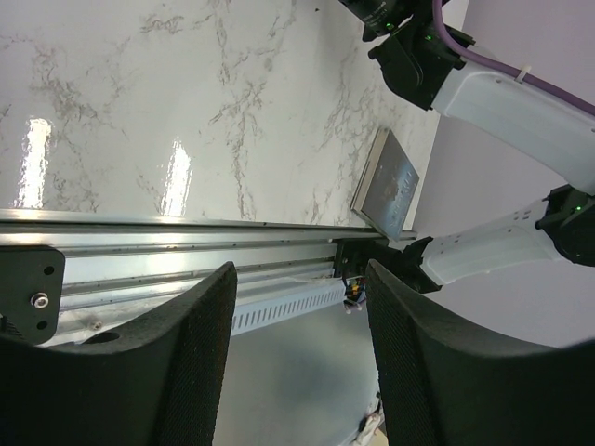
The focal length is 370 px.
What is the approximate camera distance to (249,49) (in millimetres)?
354

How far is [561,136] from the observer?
0.340 meters

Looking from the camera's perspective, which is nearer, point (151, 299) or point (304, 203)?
point (151, 299)

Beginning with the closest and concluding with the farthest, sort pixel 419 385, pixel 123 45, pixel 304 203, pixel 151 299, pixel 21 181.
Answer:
1. pixel 419 385
2. pixel 21 181
3. pixel 123 45
4. pixel 151 299
5. pixel 304 203

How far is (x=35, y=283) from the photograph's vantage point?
0.244 meters

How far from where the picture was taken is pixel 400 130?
0.686m

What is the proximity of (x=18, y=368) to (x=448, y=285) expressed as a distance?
36.51 inches

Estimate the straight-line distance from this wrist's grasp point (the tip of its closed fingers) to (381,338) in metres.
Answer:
0.046

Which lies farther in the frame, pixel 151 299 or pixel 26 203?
pixel 151 299

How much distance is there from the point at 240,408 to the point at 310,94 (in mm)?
417

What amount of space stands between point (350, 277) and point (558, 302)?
46.8cm

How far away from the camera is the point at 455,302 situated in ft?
2.847

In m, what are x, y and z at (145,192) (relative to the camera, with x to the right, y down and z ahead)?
(-0.132, -0.026, 0.304)

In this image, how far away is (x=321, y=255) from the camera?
0.561 m

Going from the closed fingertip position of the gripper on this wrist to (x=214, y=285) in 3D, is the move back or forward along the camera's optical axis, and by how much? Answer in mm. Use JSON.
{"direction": "back", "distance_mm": 34}

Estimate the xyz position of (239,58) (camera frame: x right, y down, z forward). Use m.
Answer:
(-0.061, -0.159, 0.346)

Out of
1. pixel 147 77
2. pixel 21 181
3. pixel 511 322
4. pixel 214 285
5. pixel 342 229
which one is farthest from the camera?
pixel 511 322

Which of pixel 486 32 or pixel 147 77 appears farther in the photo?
pixel 486 32

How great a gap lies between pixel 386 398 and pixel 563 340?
837 mm

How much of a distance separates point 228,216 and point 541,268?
27.89 inches

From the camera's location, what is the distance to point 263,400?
1.713 ft

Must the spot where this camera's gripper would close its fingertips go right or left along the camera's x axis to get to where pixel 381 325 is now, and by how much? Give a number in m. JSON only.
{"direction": "right", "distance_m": 0.027}

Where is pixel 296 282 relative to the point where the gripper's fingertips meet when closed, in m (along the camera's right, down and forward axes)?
(-0.008, 0.063, 0.367)

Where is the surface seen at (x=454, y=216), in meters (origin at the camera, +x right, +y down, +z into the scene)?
(0.363, -0.019, 0.870)

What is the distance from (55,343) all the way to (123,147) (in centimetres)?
15.6

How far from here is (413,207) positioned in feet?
2.812

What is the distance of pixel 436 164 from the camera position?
0.889 m
